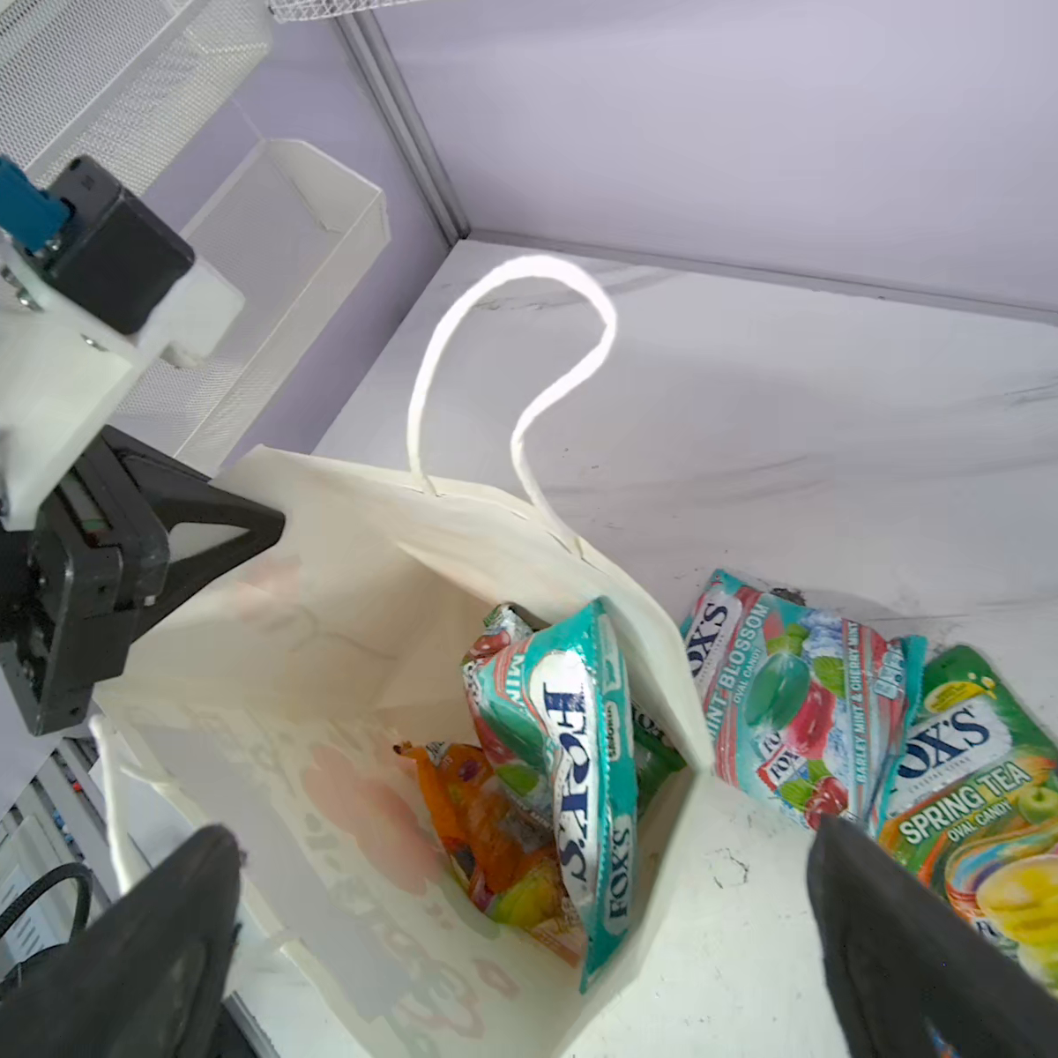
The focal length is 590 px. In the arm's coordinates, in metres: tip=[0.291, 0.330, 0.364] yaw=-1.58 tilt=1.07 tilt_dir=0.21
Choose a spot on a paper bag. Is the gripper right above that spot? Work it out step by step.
Paper bag: at (338, 622)
Going straight down, the gripper lands at: (716, 895)
Offset right in the picture ≈ -0.163 m
Offset up in the picture ≈ 0.121 m
Picture right, in the arm's axes = (cos(yaw), sin(yaw)) = (cos(-1.58), sin(-1.58)) = (-0.009, -1.000)
Picture up, in the arm's axes = (-sin(yaw), cos(yaw)) = (1.000, -0.009)
Move = offset right · picture right + offset up · picture up = -0.163 · (-0.009, -1.000) + 0.121 · (1.000, -0.009) = (0.122, 0.162) m
Goal = tip + move = (0.291, 0.330) + (0.122, 0.162) = (0.413, 0.492) m
Distance to move = √(0.122² + 0.162²) = 0.203 m
Lined up (within 0.02 m)? 0.203 ≥ 0.02, so no
